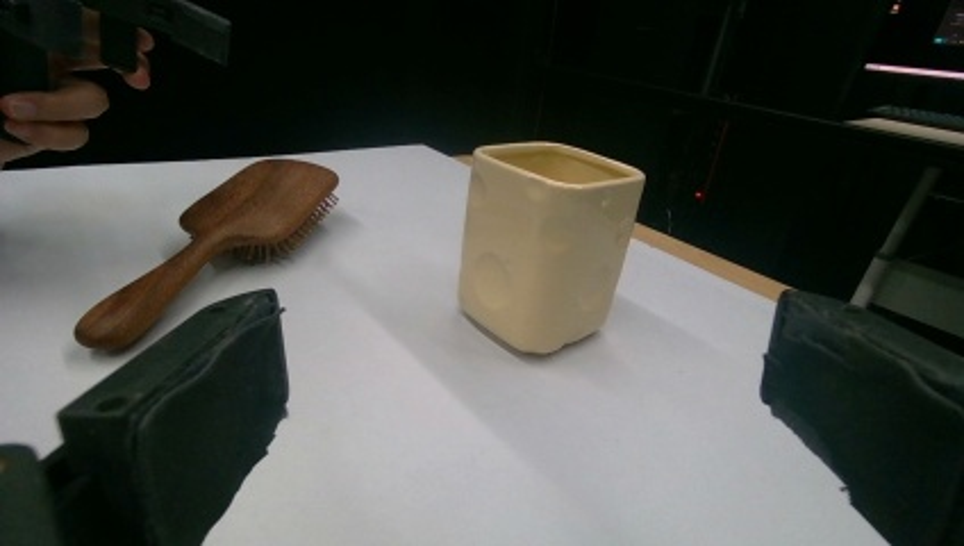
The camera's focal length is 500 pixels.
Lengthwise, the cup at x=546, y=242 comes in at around 0.139 meters.
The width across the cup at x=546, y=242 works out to 0.095 meters.
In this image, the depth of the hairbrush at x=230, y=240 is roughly 0.331 meters.
